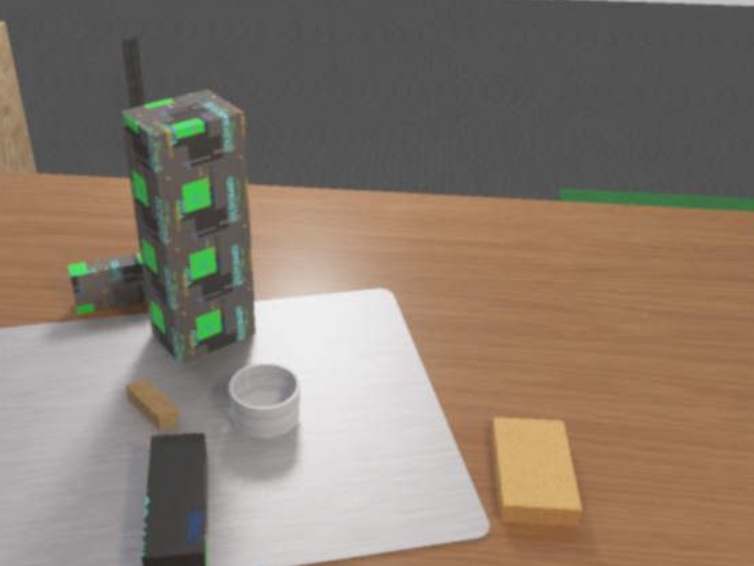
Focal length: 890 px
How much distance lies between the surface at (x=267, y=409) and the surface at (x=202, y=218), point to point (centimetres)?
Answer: 17.3 centimetres
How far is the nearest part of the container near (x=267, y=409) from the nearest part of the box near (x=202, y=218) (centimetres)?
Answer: 7.4 centimetres
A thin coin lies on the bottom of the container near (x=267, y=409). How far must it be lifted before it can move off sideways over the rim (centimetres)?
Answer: 3.0 centimetres
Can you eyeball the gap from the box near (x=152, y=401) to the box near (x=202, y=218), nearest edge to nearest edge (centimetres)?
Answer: 4.4 centimetres
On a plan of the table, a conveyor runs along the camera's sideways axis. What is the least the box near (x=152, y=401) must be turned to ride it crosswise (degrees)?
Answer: 45°
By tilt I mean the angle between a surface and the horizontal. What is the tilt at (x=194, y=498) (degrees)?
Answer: 0°
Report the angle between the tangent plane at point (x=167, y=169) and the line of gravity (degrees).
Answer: 0°
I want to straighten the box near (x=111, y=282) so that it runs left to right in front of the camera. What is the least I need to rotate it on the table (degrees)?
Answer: 22°
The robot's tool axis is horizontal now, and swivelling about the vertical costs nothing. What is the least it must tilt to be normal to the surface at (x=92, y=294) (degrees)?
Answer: 0°
